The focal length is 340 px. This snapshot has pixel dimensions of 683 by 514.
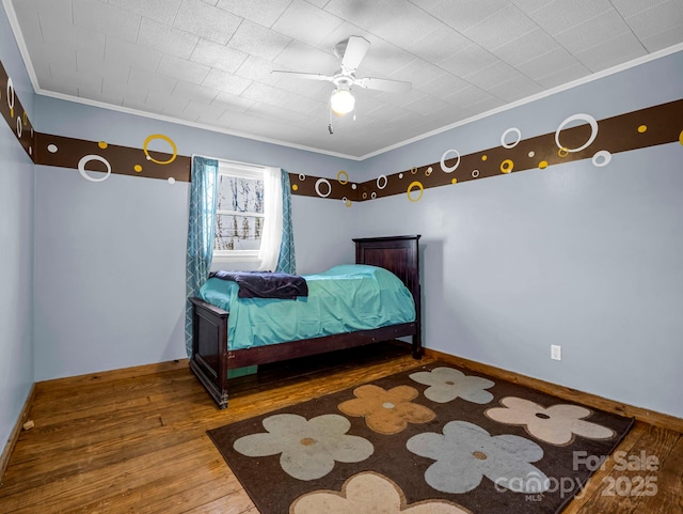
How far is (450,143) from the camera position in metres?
3.60

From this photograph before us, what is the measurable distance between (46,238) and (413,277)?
3286mm

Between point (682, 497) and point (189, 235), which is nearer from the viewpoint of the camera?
point (682, 497)

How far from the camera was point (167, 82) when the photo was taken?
103 inches

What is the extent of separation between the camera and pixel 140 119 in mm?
3180

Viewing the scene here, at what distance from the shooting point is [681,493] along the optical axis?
158cm

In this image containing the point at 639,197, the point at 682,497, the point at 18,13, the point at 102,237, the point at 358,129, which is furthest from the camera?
the point at 358,129

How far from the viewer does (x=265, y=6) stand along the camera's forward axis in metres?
1.81

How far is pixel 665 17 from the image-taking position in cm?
191

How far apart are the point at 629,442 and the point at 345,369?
2118mm

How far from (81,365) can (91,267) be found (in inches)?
32.6

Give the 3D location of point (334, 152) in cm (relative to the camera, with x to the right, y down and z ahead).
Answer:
(-9, -137, 450)

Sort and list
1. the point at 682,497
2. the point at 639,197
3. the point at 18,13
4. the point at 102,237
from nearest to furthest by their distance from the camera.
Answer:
1. the point at 682,497
2. the point at 18,13
3. the point at 639,197
4. the point at 102,237

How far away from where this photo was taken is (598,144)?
253 cm

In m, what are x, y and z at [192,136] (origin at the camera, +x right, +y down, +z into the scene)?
(-1.50, -1.22, 3.46)

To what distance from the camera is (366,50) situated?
6.82ft

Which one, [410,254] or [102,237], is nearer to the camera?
[102,237]

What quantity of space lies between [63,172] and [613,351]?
4.47 metres

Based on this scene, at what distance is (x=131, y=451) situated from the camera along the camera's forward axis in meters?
1.92

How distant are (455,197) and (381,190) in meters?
1.14

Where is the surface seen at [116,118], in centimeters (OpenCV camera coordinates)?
(-201, -124, 307)

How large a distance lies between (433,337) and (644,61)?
2.81 m

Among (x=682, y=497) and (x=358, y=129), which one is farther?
(x=358, y=129)
